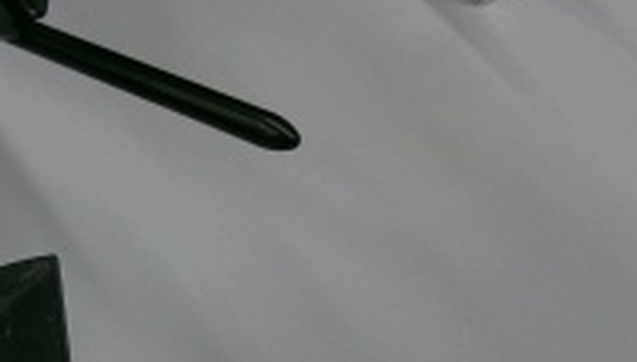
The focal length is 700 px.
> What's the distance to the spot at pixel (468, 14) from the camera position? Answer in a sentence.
The spot at pixel (468, 14) sits 28.9 cm from the camera.
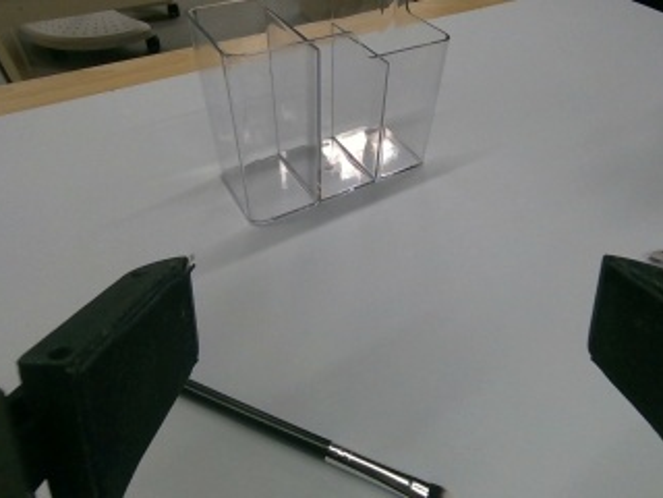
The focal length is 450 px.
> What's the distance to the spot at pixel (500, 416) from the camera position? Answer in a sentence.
The spot at pixel (500, 416) sits 18.9 cm from the camera.
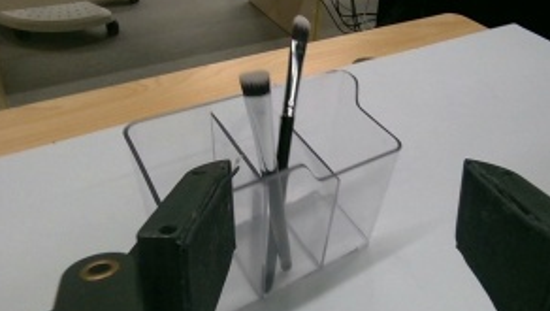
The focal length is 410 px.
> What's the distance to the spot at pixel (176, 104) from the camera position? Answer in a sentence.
The spot at pixel (176, 104) sits 41.4 cm from the camera.
